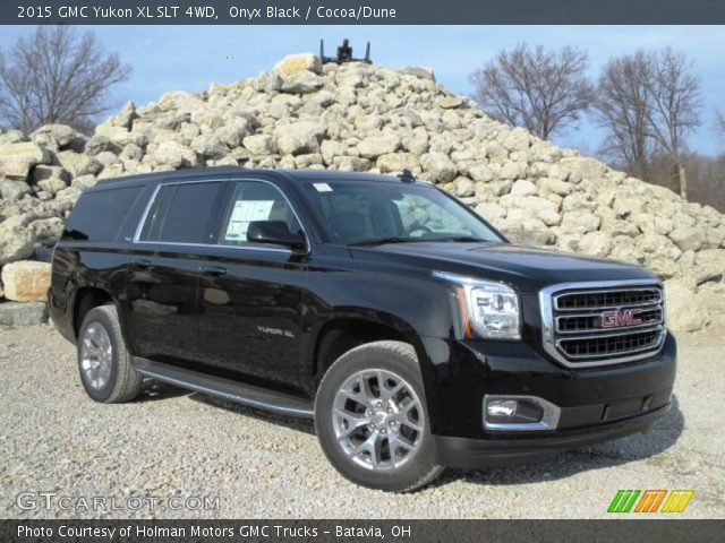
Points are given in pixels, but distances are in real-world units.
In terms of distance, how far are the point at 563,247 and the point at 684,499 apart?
10583mm

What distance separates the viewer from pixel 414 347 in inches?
171

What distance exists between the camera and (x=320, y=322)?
4789 mm

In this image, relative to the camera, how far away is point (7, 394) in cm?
704

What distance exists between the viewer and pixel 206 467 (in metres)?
4.92

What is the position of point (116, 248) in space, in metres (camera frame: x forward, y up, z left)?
(6.65, 0.20, 2.12)

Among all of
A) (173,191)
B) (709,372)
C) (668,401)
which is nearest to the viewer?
(668,401)

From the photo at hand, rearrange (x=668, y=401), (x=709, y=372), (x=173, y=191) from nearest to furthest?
1. (x=668, y=401)
2. (x=173, y=191)
3. (x=709, y=372)

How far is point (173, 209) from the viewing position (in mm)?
6305

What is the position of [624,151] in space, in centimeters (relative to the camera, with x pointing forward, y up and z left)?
(4494, 702, -1525)

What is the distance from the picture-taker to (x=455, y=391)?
4.11m

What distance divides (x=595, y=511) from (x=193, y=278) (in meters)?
3.18

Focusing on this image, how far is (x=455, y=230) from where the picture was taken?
5746mm

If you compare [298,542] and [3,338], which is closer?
[298,542]

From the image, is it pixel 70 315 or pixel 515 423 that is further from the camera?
pixel 70 315

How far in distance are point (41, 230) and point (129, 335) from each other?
6864mm

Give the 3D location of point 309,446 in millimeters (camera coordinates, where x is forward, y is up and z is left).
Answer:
(5426, -1229, 370)

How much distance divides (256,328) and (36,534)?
6.14 ft

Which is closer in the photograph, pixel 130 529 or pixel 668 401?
pixel 130 529

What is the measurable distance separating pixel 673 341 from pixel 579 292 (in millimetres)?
1179

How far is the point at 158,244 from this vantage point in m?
6.21

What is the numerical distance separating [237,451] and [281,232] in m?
1.54

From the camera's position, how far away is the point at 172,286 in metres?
5.91
